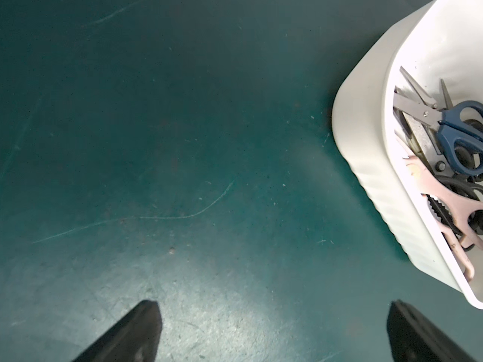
Compared with the jaws, the scissors at [457, 133] are off to the right.
The vertical component of the scissors at [457, 133]'s offset from the gripper axis, in the wrist image, is 1.8 centimeters up.
The fingertips would come level with the scissors at [457, 133] after a forward move of 15.3 centimeters.
